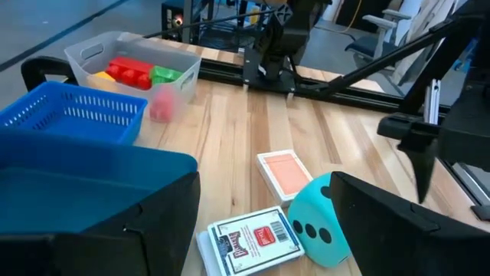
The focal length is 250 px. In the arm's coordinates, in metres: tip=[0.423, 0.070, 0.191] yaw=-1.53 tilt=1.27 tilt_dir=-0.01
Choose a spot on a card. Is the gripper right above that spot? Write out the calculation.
Card: at (254, 238)
Where the gripper would land: below the picture
Gap right in the picture ≈ 0.026 m
Gap up in the picture ≈ 0.082 m
Picture right, in the arm's axes = (cos(yaw), sin(yaw)) = (cos(-1.53), sin(-1.53)) = (0.041, -0.999)
Picture up, in the arm's axes = (-sin(yaw), cos(yaw)) = (0.999, 0.041)
Move = gap right × picture right + gap up × picture up = 0.026 × (0.041, -0.999) + 0.082 × (0.999, 0.041) = (0.083, -0.023) m
Target = tip + move = (0.423, 0.070) + (0.083, -0.023) = (0.506, 0.047) m
Distance to move = √(0.083² + (-0.023)²) = 0.086 m
Lined up (within 0.02 m)? 0.086 ≥ 0.02, so no
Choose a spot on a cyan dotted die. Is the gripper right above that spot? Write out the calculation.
Cyan dotted die: at (311, 217)
Where the gripper would land: below the picture
Gap right in the picture ≈ 0.084 m
Gap up in the picture ≈ 0.089 m
Picture right, in the arm's axes = (cos(yaw), sin(yaw)) = (cos(-1.53), sin(-1.53)) = (0.041, -0.999)
Picture up, in the arm's axes = (-sin(yaw), cos(yaw)) = (0.999, 0.041)
Move = gap right × picture right + gap up × picture up = 0.084 × (0.041, -0.999) + 0.089 × (0.999, 0.041) = (0.092, -0.080) m
Target = tip + move = (0.423, 0.070) + (0.092, -0.080) = (0.515, -0.010) m
Distance to move = √(0.092² + (-0.080)²) = 0.122 m
Lined up (within 0.02 m)? 0.122 ≥ 0.02, so no
